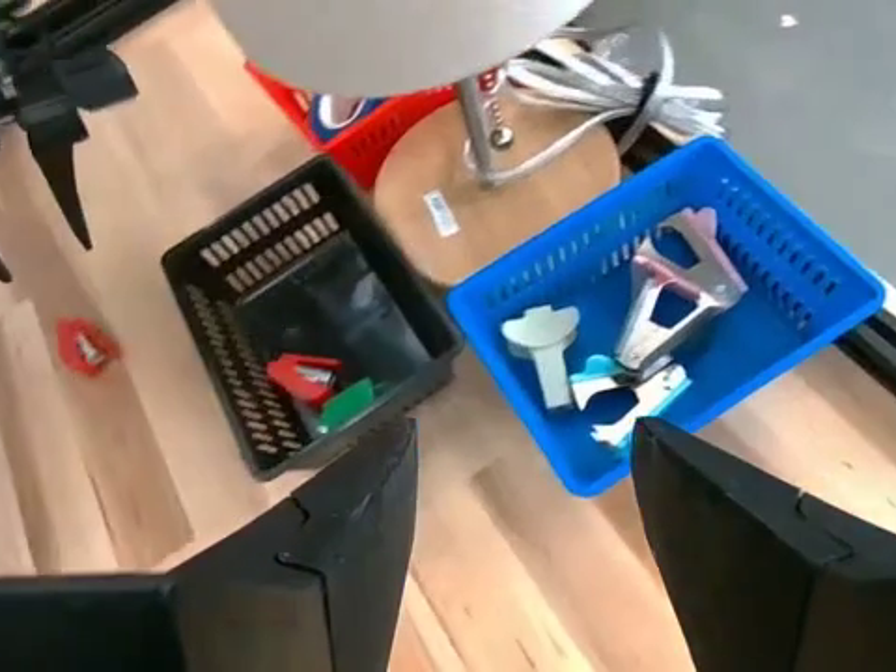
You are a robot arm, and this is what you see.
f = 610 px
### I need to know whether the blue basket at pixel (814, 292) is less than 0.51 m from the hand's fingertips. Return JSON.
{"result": true}

